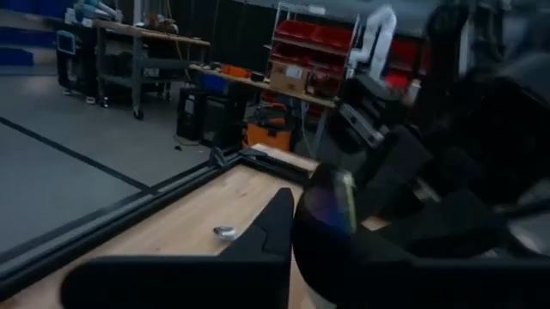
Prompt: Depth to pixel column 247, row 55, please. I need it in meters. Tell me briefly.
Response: Relative to the camera, pixel column 247, row 55 sits at a depth of 4.01 m.

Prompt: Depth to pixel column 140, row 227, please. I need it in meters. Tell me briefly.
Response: Relative to the camera, pixel column 140, row 227 sits at a depth of 0.43 m.

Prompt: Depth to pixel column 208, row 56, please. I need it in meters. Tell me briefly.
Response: Relative to the camera, pixel column 208, row 56 sits at a depth of 4.09 m.

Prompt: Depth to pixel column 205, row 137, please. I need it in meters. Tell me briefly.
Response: Relative to the camera, pixel column 205, row 137 sits at a depth of 3.04 m.

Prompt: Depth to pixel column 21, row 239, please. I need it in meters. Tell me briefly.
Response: Relative to the camera, pixel column 21, row 239 sits at a depth of 1.40 m.

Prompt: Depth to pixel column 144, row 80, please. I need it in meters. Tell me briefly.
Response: Relative to the camera, pixel column 144, row 80 sits at a depth of 3.53 m.

